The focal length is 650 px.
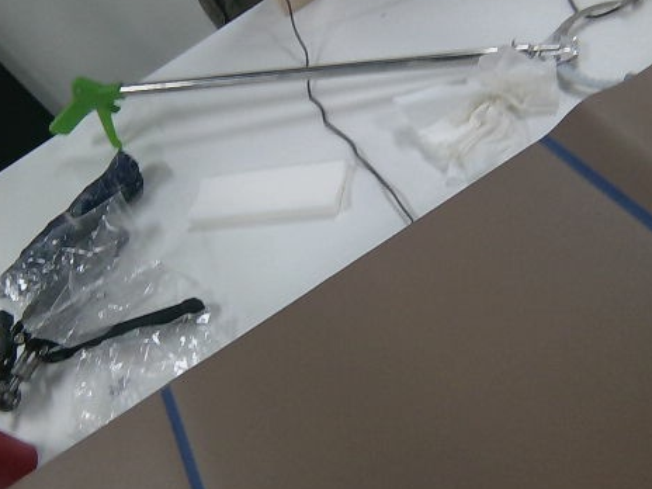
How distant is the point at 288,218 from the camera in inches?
30.83

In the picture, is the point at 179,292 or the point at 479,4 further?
the point at 479,4

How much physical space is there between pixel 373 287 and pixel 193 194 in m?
0.412

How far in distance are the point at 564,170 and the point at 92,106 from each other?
0.699 meters

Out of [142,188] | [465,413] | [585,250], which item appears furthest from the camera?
[142,188]

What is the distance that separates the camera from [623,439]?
0.401 metres

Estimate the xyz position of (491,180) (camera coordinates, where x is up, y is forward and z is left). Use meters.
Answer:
(0.055, 0.559, -0.142)

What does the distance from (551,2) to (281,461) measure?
2.147ft

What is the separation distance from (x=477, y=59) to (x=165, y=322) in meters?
0.474

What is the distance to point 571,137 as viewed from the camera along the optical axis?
0.549m

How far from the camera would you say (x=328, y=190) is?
30.61 inches

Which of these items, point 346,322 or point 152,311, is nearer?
point 346,322

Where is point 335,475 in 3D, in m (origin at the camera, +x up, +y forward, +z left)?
(-0.166, 0.463, -0.007)

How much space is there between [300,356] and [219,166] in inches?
16.86

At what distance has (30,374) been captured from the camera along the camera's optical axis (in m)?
0.767

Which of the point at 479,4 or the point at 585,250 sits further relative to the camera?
the point at 479,4

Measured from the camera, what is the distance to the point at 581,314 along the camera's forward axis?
45.9 cm

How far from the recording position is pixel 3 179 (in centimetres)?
110.9

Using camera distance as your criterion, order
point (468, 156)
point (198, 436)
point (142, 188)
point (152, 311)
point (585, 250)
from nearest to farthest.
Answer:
point (585, 250) → point (198, 436) → point (468, 156) → point (152, 311) → point (142, 188)

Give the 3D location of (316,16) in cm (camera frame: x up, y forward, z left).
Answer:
(35.2, 102.0, 1.4)

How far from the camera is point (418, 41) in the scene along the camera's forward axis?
0.881 meters

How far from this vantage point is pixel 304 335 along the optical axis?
54.5 centimetres

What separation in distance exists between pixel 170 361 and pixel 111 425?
0.493ft
